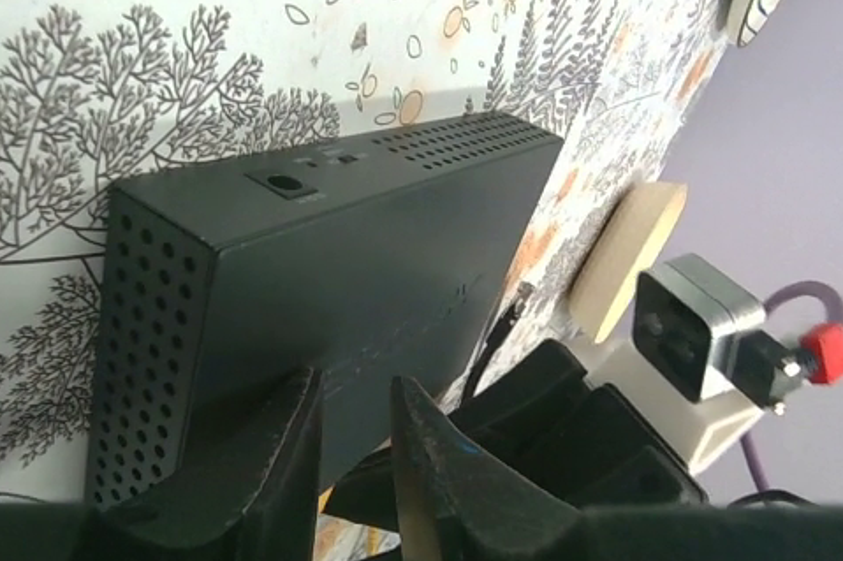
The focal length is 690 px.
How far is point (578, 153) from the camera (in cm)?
35.4
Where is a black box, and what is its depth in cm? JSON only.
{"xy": [349, 255], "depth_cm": 13.8}
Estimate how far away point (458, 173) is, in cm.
16.5
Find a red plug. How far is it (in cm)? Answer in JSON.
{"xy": [826, 342], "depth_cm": 23.3}
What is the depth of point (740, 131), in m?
0.633
